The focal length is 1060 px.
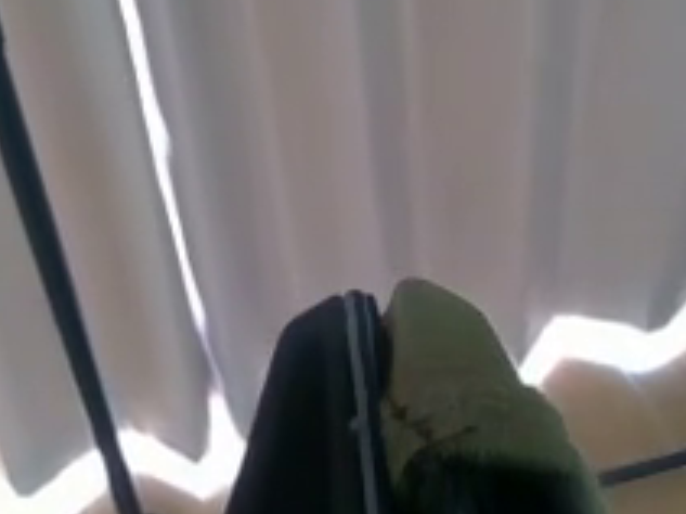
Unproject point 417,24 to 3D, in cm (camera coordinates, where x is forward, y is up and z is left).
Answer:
(107.6, 22.5, -7.2)

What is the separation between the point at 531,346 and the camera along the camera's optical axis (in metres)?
1.368

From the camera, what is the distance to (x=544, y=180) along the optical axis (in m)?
1.219

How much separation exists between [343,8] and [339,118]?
0.118 m

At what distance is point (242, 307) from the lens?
3.955ft

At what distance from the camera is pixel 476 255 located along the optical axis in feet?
4.146

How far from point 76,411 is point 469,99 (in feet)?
1.899

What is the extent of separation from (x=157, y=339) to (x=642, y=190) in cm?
58.9

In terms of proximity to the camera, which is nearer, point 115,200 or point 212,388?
point 115,200

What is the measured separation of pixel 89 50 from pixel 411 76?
12.83 inches

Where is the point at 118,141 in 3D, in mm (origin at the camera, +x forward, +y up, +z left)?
(1034, 110, 217)

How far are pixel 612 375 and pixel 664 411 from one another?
0.083 meters

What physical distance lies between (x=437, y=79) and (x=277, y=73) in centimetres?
16.9

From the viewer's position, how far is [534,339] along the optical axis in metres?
1.367

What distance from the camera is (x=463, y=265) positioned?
1272 mm

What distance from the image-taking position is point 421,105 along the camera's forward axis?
1.133 m

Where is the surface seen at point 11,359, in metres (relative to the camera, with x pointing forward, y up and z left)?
(1.162, -0.113, 0.368)

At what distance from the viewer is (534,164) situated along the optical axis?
1.189 m

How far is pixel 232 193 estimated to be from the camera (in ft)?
3.667
